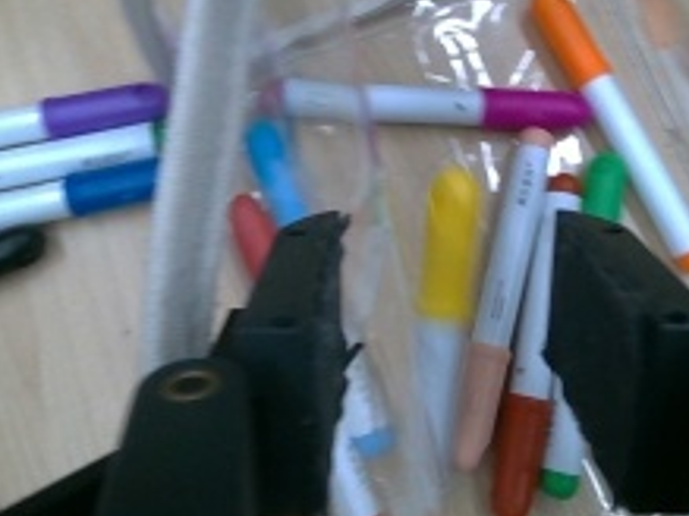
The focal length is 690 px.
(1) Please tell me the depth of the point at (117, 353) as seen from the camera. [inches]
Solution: 10.5
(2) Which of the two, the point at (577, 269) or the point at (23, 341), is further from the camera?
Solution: point at (23, 341)
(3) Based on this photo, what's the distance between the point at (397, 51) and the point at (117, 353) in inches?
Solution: 6.5
